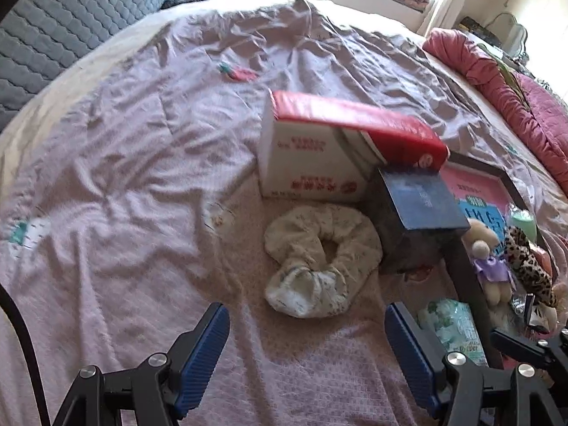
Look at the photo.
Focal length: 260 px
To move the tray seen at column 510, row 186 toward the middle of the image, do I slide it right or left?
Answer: Left
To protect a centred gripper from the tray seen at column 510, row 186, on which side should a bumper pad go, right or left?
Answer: Right
